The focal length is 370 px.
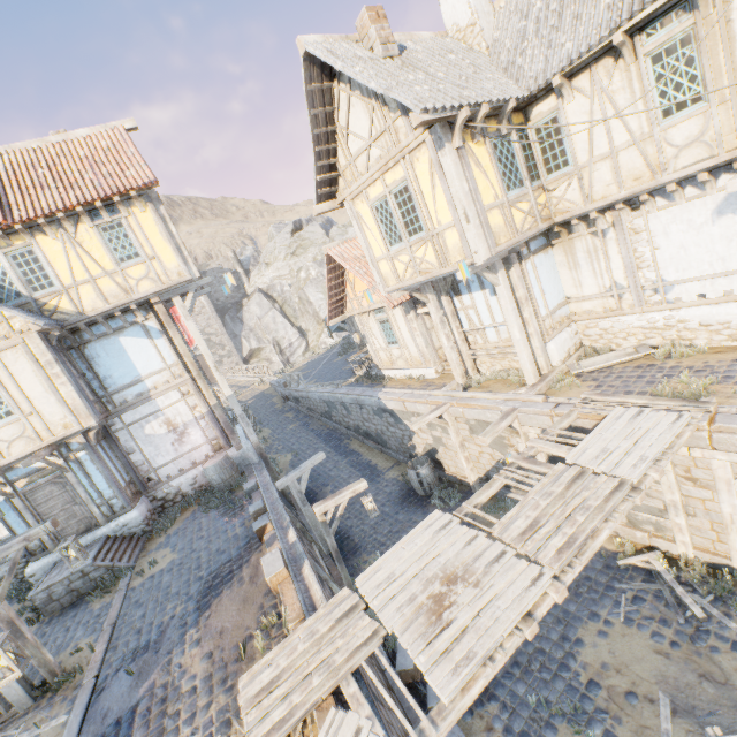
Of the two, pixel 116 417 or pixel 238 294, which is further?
pixel 238 294

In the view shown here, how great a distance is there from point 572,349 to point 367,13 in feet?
32.6

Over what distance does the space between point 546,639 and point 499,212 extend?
9.26 meters

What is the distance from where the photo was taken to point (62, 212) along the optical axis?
10.7 metres

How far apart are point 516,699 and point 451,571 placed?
3.61 meters

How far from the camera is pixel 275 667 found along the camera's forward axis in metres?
5.30

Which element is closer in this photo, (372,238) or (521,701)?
(521,701)

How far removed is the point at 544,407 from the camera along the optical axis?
908 cm

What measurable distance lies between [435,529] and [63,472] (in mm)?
11433

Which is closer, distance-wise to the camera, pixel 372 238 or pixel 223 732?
pixel 223 732

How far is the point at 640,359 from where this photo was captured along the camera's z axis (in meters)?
9.54

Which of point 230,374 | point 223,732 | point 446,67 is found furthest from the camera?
point 230,374

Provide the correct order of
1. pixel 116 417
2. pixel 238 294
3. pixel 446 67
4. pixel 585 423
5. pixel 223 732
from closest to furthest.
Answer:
pixel 223 732 < pixel 585 423 < pixel 446 67 < pixel 116 417 < pixel 238 294

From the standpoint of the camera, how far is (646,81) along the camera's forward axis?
7.24m

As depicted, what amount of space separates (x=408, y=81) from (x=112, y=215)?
964cm

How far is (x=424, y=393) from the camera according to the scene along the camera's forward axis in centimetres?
1355

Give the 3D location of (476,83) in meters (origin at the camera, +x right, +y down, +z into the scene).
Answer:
(2.46, -6.51, 8.41)

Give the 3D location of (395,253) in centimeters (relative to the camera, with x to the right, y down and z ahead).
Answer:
(76, -324, 1041)

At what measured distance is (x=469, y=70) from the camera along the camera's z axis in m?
9.09

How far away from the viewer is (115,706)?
20.3 feet

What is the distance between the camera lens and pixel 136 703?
19.9ft

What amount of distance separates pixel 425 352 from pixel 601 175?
787cm

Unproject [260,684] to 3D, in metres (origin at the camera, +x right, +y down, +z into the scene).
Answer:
(-1.51, 4.42, 5.15)
